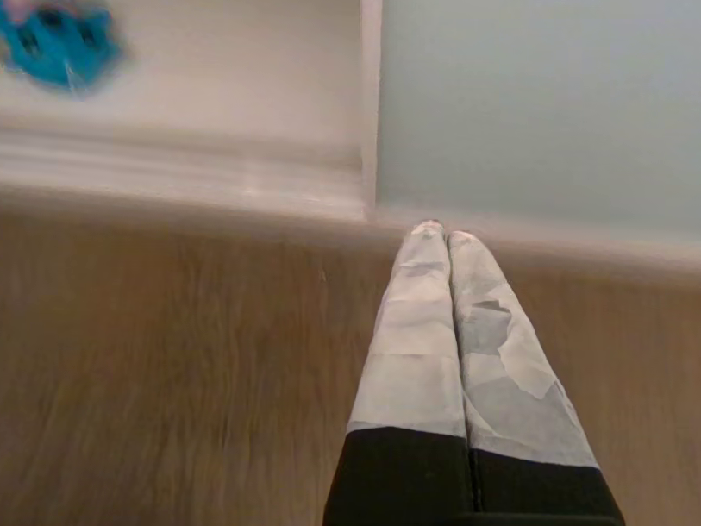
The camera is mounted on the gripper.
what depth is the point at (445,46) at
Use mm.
Close to 475 millimeters.
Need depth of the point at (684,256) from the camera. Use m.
Estimated at 0.715 meters.
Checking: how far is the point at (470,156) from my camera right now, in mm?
That's 599 millimeters.
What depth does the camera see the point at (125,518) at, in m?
0.653 meters.
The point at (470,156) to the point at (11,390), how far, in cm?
Around 62.9 centimeters.
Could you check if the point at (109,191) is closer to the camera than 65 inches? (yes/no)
Yes
